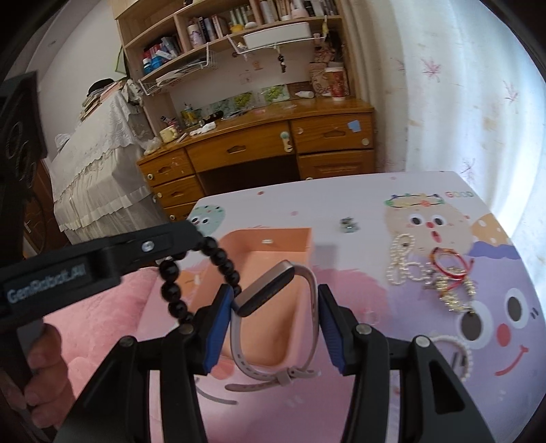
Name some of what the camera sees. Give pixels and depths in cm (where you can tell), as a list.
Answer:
- pale pink strap (314, 306)
- box (273, 245): 30.6 cm
- pearl hoop (461, 354)
- bracelet (218, 259)

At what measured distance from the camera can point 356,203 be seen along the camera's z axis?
35.4 cm

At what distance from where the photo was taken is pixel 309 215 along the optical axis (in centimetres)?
36.3

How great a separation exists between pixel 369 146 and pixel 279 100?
2.269 feet

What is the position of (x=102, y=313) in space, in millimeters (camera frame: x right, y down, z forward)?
(-540, 249, 455)

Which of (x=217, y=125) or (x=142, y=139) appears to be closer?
(x=217, y=125)

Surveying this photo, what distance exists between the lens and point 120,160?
0.902 meters

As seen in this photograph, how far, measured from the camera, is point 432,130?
1.182 feet

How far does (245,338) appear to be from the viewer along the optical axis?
0.741 ft

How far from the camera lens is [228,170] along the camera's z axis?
1.038 m

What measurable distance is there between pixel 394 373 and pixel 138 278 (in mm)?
665

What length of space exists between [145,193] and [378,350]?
1.345 metres

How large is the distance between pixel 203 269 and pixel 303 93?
3.688ft

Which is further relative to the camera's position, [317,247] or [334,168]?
[334,168]

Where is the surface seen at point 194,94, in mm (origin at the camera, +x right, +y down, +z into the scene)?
(-540, -941, 1093)

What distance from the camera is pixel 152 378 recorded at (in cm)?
19.8

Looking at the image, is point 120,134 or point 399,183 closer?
point 399,183

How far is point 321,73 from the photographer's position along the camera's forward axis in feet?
2.775
